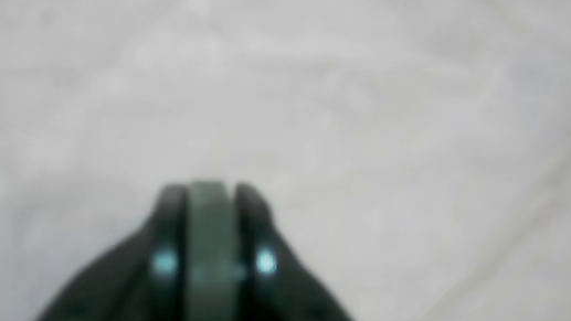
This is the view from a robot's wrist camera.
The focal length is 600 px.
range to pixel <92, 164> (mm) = 124
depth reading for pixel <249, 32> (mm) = 139
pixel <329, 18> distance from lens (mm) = 147
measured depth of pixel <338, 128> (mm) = 145
